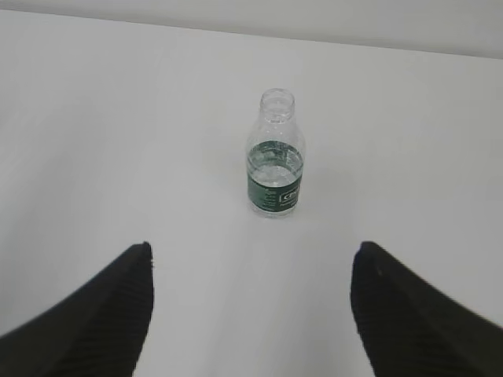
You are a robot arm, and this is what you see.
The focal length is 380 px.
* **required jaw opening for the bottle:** 56 millimetres
